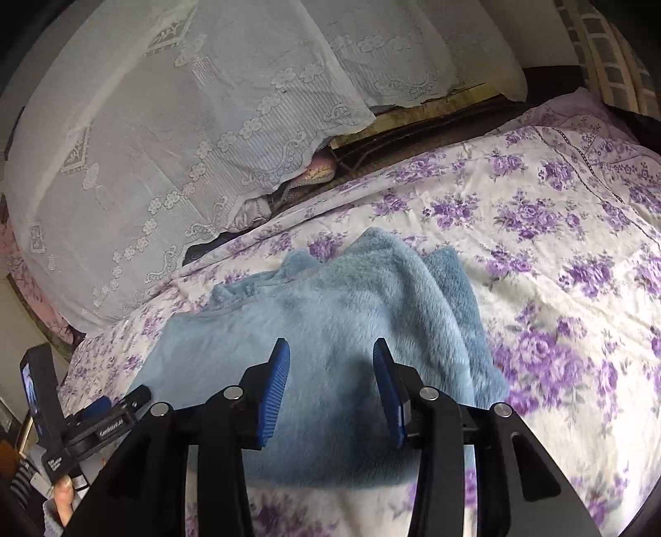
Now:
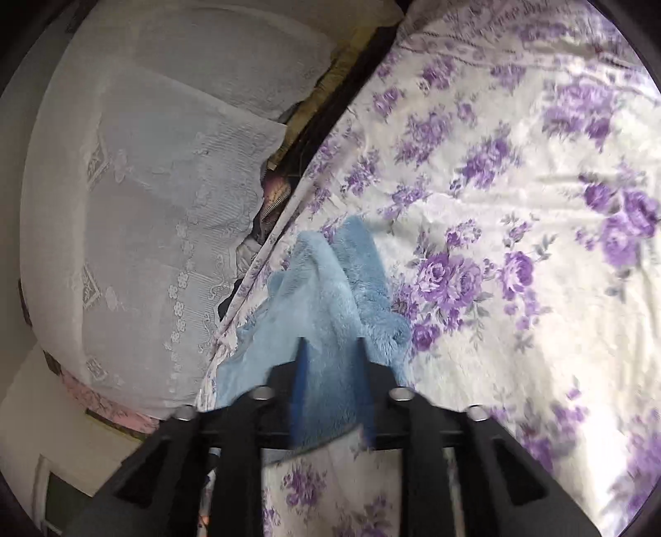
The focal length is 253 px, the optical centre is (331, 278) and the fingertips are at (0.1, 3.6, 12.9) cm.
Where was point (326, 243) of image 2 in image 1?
[421, 261]
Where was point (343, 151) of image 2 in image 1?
[440, 178]
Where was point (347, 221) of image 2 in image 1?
[444, 248]
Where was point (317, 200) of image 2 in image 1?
[388, 205]
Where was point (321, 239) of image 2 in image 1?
[411, 251]
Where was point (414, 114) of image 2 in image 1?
[524, 192]
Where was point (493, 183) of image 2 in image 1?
[597, 298]
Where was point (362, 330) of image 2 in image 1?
[473, 380]
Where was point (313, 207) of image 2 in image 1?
[378, 210]
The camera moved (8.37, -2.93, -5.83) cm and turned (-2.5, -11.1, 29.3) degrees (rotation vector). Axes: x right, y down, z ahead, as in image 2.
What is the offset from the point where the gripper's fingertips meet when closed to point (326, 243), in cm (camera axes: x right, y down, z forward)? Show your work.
In image 1: (421, 261)
Lens distortion: small
With the camera's turn undone = (421, 261) rotated by (2.5, 11.1, -29.3) degrees = (454, 189)
Parallax in x = 454 - 326 = 128 px
Pixels from centre = 454 - 331 = 123 px
Depth = (focal length * move right - pixels from centre * move ahead) / parallax = (253 * 8.37 - 123 * (-5.83)) / 128 = (2117.61 - (-717.09)) / 128 = 2834.7 / 128 = 22.1 cm
Right of the camera = (x - centre x) * depth / focal length = (326 - 331) * 22.1 / 253 = -0.4 cm
Down from the camera = (y - centre y) * depth / focal length = (243 - 278) * 22.1 / 253 = -3.1 cm
Offset = (right, down, depth) - fingertips = (-0.4, -3.1, 22.1) - (0.1, 3.6, 12.9) = (-0.5, -6.7, 9.2) cm
Would closing now pinch that exact spot? no
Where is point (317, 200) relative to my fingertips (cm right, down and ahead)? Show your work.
In image 1: (388, 205)
Lens distortion: small
With the camera's turn undone = (388, 205) rotated by (2.5, 11.1, -29.3) degrees = (391, 157)
Parallax in x = 391 - 317 = 74 px
Pixels from centre = 391 - 331 = 60 px
Depth = (focal length * move right - pixels from centre * move ahead) / parallax = (253 * 8.37 - 60 * (-5.83)) / 74 = (2117.61 - (-349.8)) / 74 = 2467.41 / 74 = 33.3 cm
Right of the camera: about -1.9 cm
Down from the camera: about -10.7 cm
Offset = (right, down, depth) - fingertips = (-1.9, -10.7, 33.3) - (0.1, 3.6, 12.9) = (-2.0, -14.3, 20.4) cm
Would closing now pinch that exact spot? no
